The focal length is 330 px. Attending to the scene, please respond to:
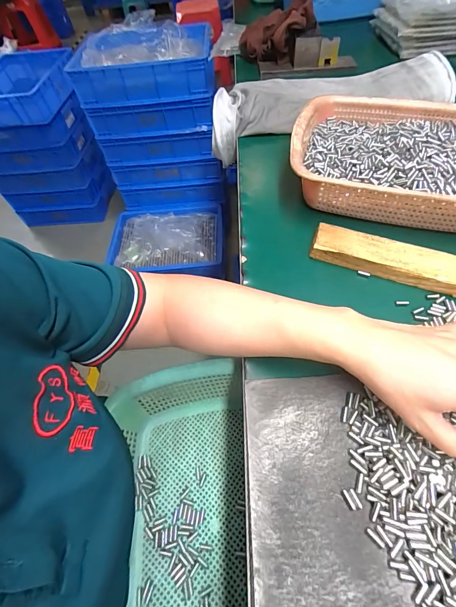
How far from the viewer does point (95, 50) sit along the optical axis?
0.860m

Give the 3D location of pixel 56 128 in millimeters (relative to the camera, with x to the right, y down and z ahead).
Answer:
(-584, -606, 1054)

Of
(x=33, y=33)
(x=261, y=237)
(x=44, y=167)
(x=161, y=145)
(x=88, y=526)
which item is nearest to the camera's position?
(x=88, y=526)

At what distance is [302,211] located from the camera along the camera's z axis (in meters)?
0.427

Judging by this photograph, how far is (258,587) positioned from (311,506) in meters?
0.059

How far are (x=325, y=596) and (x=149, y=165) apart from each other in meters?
1.085

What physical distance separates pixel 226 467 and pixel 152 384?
0.131m

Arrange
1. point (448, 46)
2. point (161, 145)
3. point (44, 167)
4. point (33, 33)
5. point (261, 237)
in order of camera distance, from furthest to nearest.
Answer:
point (33, 33)
point (44, 167)
point (161, 145)
point (448, 46)
point (261, 237)

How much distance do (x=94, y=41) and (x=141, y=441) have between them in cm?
105.5

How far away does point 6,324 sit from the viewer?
22.3cm

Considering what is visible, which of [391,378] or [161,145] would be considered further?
[161,145]

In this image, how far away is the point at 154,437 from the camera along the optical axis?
1.428ft

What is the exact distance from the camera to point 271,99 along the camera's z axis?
0.513 meters

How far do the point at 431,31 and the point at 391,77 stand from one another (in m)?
0.226

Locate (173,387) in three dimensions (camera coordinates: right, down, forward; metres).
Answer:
(-0.065, 0.097, 0.411)

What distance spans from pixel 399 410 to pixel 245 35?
0.772 meters

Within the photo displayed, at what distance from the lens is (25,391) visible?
0.220 m

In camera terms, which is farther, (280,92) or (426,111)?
(280,92)

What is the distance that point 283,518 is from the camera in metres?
0.260

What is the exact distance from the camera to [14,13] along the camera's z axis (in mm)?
1814

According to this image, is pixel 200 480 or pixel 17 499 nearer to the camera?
pixel 17 499

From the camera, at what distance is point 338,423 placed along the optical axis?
28.8 centimetres

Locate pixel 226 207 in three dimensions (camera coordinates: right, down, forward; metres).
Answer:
(-0.003, -0.370, 1.183)
